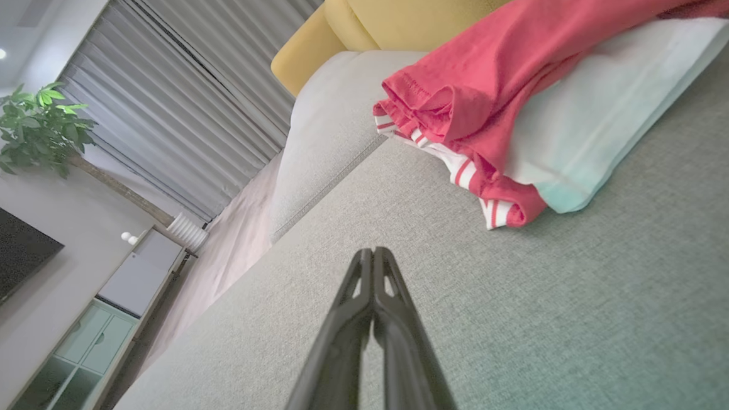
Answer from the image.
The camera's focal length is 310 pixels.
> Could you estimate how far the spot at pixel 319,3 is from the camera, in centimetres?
Looks like 328.4 centimetres.
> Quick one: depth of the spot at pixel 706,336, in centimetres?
9.8 centimetres from the camera.
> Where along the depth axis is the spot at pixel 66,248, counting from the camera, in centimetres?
Around 244.1 centimetres.
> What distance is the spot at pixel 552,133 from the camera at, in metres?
About 0.169 metres.
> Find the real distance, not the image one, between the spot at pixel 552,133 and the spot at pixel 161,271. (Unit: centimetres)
Straight line: 307.5 centimetres.
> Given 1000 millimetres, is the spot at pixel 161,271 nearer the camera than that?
no
